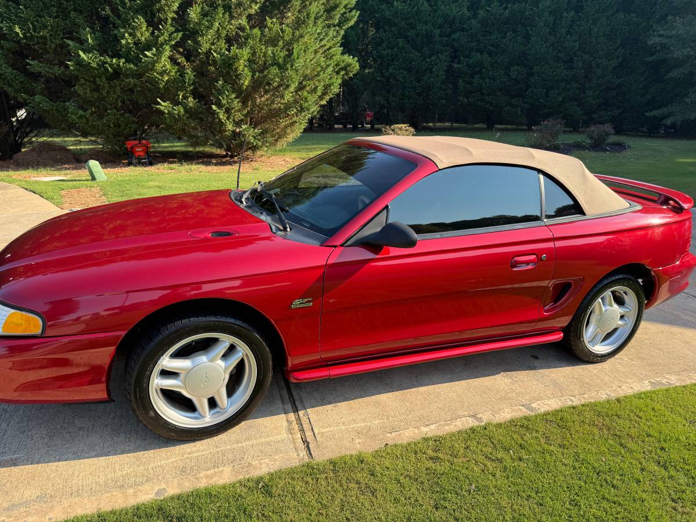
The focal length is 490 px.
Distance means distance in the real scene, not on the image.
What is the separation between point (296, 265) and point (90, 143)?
1784 cm

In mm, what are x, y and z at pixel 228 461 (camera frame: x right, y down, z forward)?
(-606, 1014, 2457)

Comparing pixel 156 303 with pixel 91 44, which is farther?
pixel 91 44

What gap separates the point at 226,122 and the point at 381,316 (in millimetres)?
11175

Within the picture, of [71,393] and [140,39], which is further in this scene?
[140,39]

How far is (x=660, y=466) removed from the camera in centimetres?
254

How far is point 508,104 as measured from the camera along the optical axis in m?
30.3

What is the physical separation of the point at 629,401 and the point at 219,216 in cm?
283

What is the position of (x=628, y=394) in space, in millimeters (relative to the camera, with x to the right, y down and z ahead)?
(1812, 864, 3137)

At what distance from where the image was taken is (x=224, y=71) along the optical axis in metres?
12.3

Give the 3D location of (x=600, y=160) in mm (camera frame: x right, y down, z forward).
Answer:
(8577, -3397, 16484)

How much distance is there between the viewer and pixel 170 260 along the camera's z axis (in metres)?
2.43

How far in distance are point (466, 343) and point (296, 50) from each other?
11.7m

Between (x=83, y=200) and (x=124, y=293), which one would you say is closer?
(x=124, y=293)

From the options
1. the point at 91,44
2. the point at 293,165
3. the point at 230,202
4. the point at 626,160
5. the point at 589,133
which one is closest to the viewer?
the point at 230,202

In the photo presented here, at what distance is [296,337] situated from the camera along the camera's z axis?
2615mm

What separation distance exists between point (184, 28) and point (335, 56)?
19.1 ft

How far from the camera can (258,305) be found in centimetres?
248

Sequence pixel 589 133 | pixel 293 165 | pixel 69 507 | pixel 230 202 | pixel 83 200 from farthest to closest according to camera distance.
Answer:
pixel 589 133 > pixel 293 165 > pixel 83 200 > pixel 230 202 > pixel 69 507

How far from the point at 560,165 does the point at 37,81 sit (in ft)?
44.9

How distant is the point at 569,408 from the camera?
2971 millimetres

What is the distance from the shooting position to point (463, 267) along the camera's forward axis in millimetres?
2840

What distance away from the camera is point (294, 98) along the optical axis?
1412 centimetres
